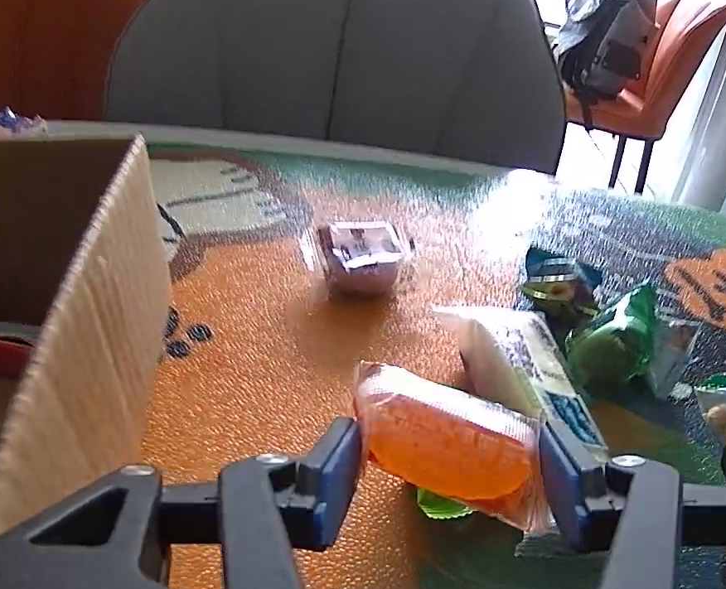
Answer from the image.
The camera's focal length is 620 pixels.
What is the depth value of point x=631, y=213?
0.441 m
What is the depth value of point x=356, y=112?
0.627 m
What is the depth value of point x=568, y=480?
0.103 m
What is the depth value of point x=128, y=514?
0.082 m
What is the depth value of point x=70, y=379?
0.136 m
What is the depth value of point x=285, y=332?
0.291 m
